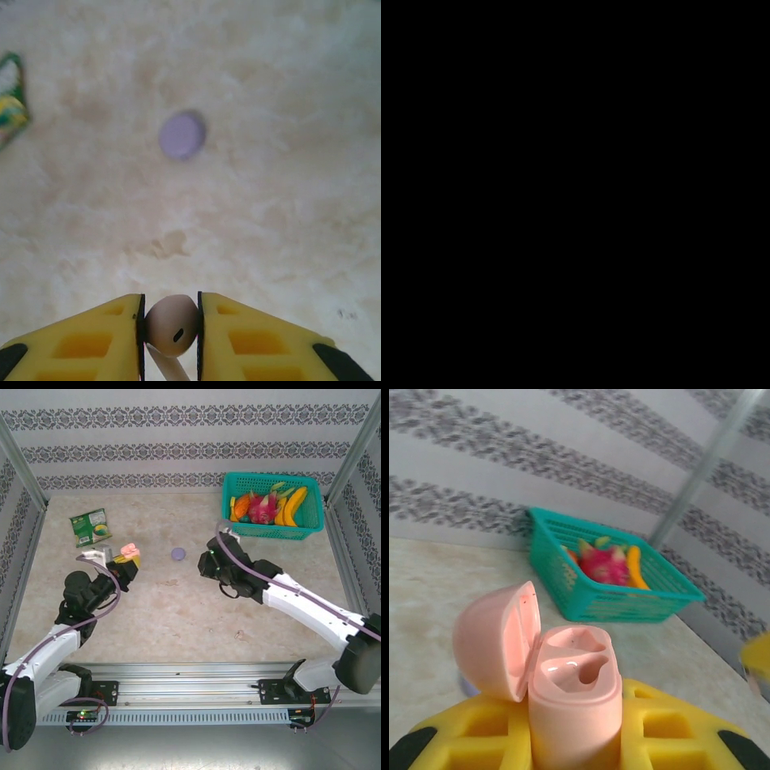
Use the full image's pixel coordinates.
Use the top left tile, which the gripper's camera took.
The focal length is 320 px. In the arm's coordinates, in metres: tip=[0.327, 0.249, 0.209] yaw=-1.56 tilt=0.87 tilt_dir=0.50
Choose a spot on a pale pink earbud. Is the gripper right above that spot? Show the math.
Pale pink earbud: pixel (171, 320)
Going straight down, the gripper lands at: (171, 310)
Error right in the image: about 0.004 m
Error up in the image: about -0.002 m
Image right, in the arm's axes = (cos(yaw), sin(yaw)) = (cos(-1.56), sin(-1.56)) = (0.011, -1.000)
Image up, in the arm's axes = (-sin(yaw), cos(yaw)) = (1.000, 0.011)
Move = error right * image right + error up * image up = 0.004 * (0.011, -1.000) + (-0.002) * (1.000, 0.011) = (-0.002, -0.004) m
Target = tip + move = (0.327, 0.249) + (-0.002, -0.004) = (0.325, 0.245) m
Length of the move = sqrt((-0.002)^2 + (-0.004)^2) = 0.004 m
Lined up (within 0.02 m)? 0.004 < 0.02, so yes
